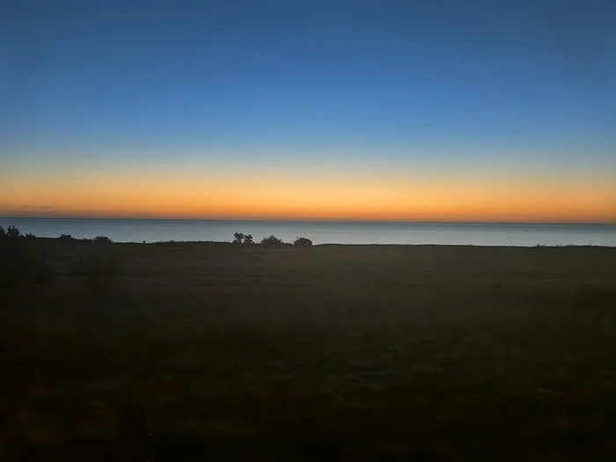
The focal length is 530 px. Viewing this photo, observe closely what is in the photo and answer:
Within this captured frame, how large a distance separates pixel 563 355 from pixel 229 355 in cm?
784

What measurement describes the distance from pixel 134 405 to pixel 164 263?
101 feet

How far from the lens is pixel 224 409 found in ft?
29.2

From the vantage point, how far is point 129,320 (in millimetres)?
16344

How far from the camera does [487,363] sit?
38.8ft

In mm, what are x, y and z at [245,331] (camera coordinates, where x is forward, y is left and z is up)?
(14812, 1738, -2811)

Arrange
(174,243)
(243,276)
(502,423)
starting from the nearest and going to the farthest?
(502,423) < (243,276) < (174,243)

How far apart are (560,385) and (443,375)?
7.18ft

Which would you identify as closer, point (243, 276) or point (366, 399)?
point (366, 399)

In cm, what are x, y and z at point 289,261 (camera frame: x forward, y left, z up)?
(4075, 146, -237)

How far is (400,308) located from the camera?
61.6ft

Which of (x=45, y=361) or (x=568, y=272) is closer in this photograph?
(x=45, y=361)

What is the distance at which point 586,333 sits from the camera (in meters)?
14.5

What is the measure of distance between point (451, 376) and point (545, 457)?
12.6 feet

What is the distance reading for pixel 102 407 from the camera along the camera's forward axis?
895 centimetres

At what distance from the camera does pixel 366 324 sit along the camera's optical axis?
629 inches

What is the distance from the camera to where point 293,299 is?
2098cm

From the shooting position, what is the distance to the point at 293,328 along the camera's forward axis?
15047mm

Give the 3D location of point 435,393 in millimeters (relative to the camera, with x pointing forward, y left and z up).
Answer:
(9703, -2334, -2988)

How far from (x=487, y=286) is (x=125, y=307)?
1630 cm

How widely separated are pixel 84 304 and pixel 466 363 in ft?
46.2

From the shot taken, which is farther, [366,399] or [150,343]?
[150,343]

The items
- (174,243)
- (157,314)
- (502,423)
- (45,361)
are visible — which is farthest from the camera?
(174,243)
